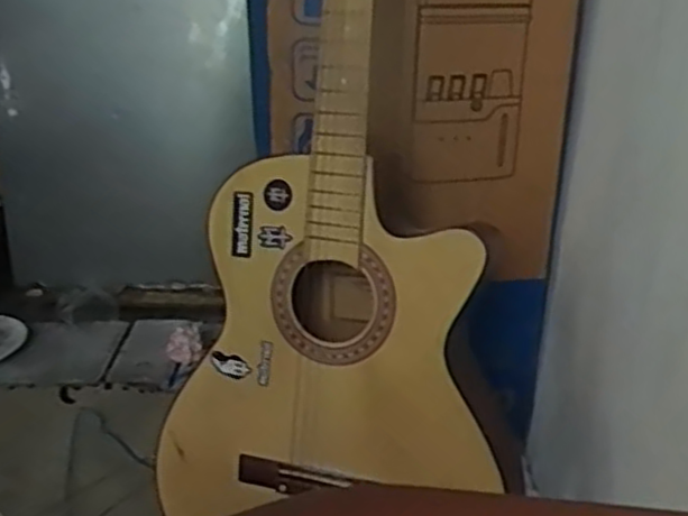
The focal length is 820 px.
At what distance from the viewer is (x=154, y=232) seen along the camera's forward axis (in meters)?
1.626

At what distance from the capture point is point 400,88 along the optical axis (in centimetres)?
94.7

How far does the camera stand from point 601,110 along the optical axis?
91.1cm

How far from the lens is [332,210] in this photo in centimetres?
79.4

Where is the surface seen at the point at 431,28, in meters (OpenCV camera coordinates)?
(0.100, -0.262, 0.936)

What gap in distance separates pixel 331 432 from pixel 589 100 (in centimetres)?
48.5

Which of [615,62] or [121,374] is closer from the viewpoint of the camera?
[615,62]

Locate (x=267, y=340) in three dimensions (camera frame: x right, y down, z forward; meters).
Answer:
(-0.078, 0.084, 0.826)

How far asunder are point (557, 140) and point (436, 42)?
20.1 centimetres

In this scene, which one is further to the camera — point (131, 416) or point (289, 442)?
point (131, 416)

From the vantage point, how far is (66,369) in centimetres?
134.4

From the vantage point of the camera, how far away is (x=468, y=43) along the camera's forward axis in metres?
0.950

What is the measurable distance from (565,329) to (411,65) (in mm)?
380

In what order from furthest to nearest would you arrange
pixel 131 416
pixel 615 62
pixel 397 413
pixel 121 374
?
1. pixel 121 374
2. pixel 131 416
3. pixel 615 62
4. pixel 397 413

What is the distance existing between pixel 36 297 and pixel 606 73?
3.778 feet

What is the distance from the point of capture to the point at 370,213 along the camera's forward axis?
2.571 feet

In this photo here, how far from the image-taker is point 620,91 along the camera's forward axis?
84.4 cm

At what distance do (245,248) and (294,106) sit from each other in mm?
241

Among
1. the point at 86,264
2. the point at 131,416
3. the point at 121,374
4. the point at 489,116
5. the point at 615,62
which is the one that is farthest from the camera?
the point at 86,264

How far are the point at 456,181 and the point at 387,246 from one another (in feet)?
0.887

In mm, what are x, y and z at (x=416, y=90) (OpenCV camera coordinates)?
(85, -195, 953)

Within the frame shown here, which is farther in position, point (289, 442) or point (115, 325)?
point (115, 325)

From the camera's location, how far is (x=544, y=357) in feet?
3.577
